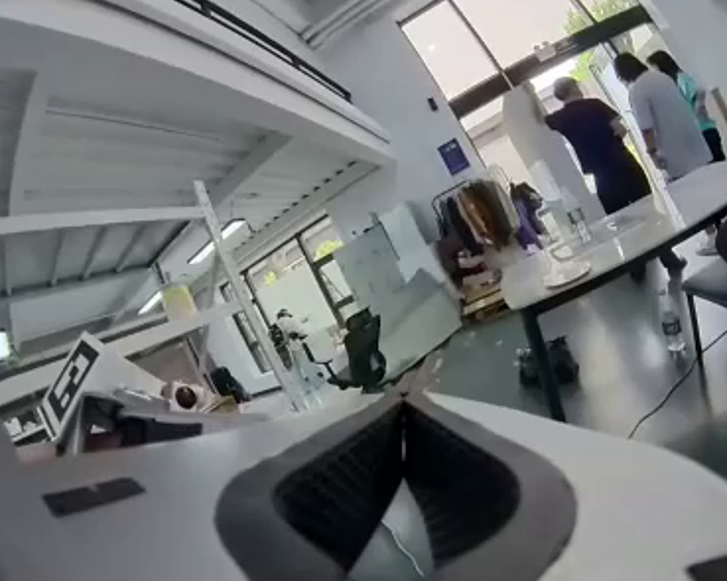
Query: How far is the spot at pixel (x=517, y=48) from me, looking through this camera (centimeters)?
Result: around 307.4 centimeters
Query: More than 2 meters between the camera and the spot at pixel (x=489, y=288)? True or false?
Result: true
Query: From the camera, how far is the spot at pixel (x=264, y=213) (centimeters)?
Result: around 456.2 centimeters
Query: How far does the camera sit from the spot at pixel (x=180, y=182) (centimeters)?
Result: around 260.9 centimeters
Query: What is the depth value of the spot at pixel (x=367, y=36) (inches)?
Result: around 145.1 inches
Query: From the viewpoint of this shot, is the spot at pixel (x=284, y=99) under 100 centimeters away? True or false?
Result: false
